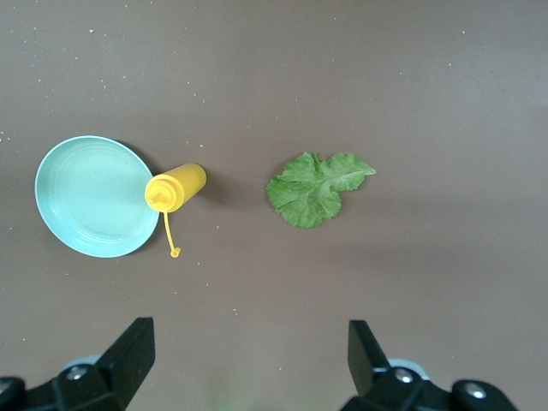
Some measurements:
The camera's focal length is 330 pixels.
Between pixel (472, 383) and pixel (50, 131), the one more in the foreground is pixel (472, 383).
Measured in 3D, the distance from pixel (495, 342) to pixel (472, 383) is 25.4 inches.
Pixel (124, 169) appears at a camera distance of 20.7 inches.
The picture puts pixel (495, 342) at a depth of 23.9 inches.
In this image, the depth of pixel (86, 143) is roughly 19.9 inches.
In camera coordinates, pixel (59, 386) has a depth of 3.9 inches.
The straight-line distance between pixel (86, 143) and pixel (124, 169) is 2.6 inches.
